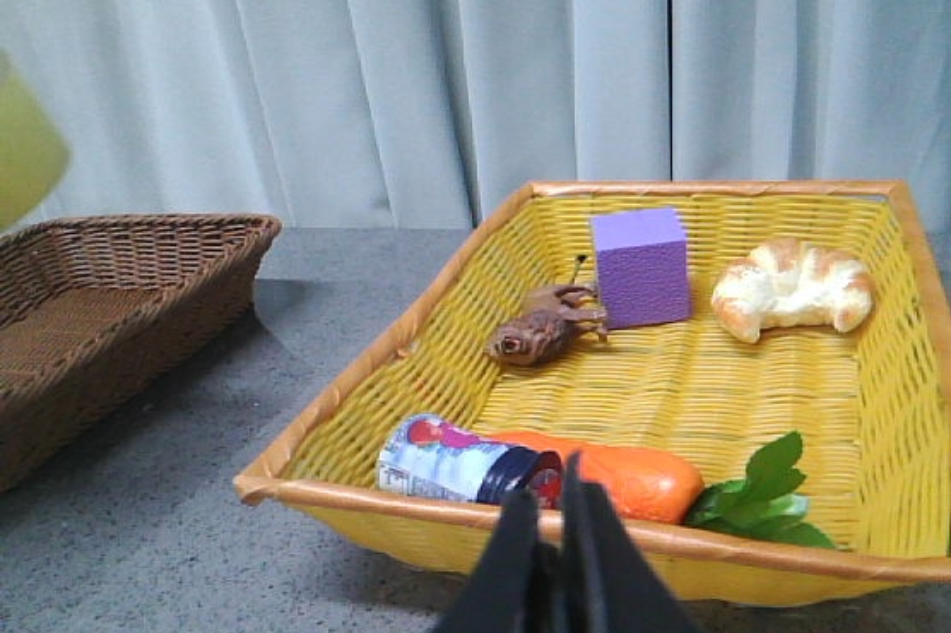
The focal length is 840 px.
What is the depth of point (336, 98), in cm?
80.2
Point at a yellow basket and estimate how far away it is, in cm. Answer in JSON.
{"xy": [876, 397], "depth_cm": 44.4}
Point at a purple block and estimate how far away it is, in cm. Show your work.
Pixel: (640, 247)
Edge pixels: (635, 210), (649, 324)
Apparent size = √((649 − 635)² + (324 − 210)²) = 115 px
Actual size ≈ 8.0 cm
Distance = focal length × actual size / apparent size = 840 × 8.0 / 115 = 58.4 cm
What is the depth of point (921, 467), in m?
0.35
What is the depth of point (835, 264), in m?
0.53
